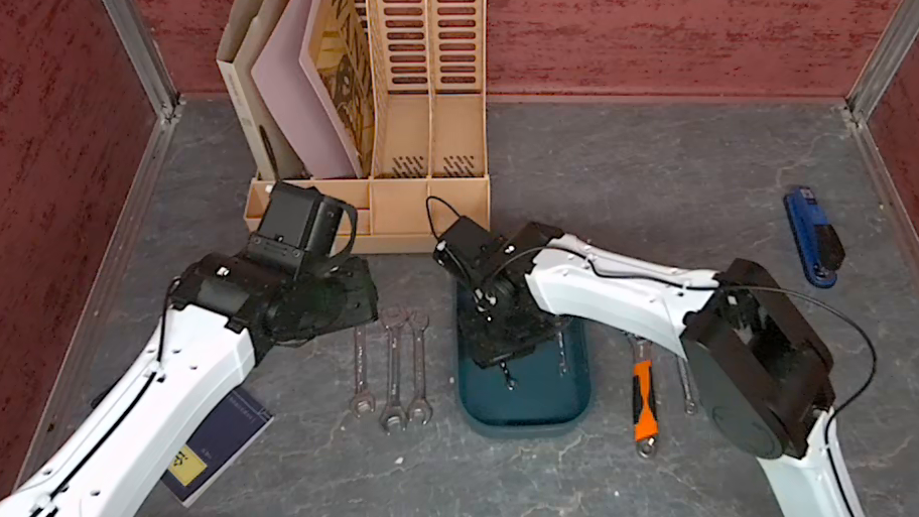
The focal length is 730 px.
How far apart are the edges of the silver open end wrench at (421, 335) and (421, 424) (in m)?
0.112
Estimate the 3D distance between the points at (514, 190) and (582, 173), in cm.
11.5
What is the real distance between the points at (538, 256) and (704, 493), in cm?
38.9
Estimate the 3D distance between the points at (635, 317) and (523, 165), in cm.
56.2
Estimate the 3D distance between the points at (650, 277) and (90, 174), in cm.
84.4
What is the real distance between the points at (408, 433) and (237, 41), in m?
0.512
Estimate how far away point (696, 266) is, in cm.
103.2
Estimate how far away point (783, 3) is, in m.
1.122
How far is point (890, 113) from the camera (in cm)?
121.3
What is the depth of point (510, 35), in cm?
116.8
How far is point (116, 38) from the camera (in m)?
1.127
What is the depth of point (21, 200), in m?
0.889
